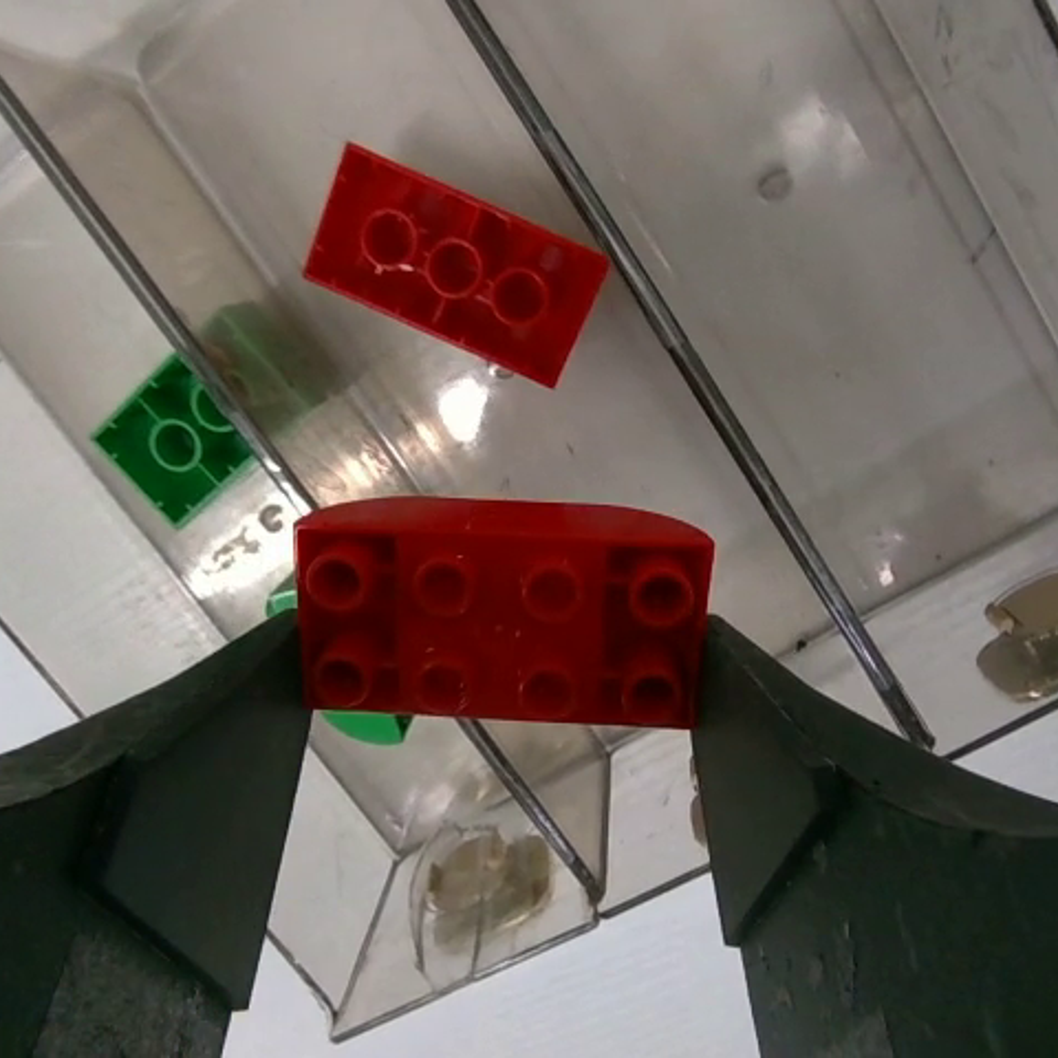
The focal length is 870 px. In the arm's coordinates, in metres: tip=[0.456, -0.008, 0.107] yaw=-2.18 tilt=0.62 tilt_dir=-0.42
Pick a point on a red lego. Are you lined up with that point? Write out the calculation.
Red lego: pixel (501, 611)
Where the gripper would land, going straight down: (499, 633)
Offset right in the image ≈ 0.004 m
Offset up in the image ≈ 0.010 m
Image right, in the arm's axes = (cos(yaw), sin(yaw)) = (cos(-2.18), sin(-2.18)) = (-0.572, -0.820)
Image up, in the arm's axes = (-sin(yaw), cos(yaw)) = (0.820, -0.572)
Move = offset right · image right + offset up · image up = 0.004 · (-0.572, -0.820) + 0.010 · (0.820, -0.572) = (0.006, -0.009) m
New position = tip + move = (0.456, -0.008) + (0.006, -0.009) = (0.462, -0.017) m
Distance to move = √(0.006² + (-0.009)²) = 0.011 m
Lined up (within 0.02 m)? 0.011 < 0.02, so yes
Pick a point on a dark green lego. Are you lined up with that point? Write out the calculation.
Dark green lego: pixel (175, 439)
Where the gripper would land, going straight down: (499, 633)
Offset right in the image ≈ -0.095 m
Offset up in the image ≈ 0.021 m
Image right, in the arm's axes = (cos(yaw), sin(yaw)) = (cos(-2.18), sin(-2.18)) = (-0.572, -0.820)
Image up, in the arm's axes = (-sin(yaw), cos(yaw)) = (0.820, -0.572)
Move = offset right · image right + offset up · image up = -0.095 · (-0.572, -0.820) + 0.021 · (0.820, -0.572) = (0.072, 0.066) m
New position = tip + move = (0.456, -0.008) + (0.072, 0.066) = (0.528, 0.058) m
Distance to move = √(0.072² + 0.066²) = 0.098 m
Lined up (within 0.02 m)? 0.098 ≥ 0.02, so no
